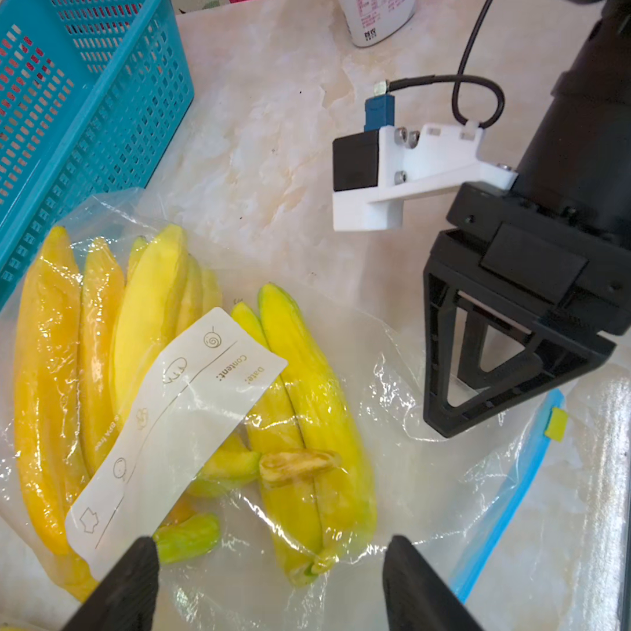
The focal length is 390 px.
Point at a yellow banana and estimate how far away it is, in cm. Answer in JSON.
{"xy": [46, 341], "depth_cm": 22.4}
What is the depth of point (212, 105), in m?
0.416
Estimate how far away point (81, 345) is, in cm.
23.2
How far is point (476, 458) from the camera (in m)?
0.225
